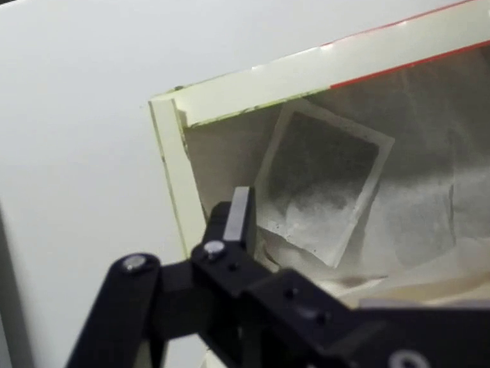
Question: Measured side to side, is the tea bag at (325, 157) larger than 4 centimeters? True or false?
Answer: true

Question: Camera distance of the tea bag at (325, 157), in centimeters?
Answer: Close to 24.5 centimeters.

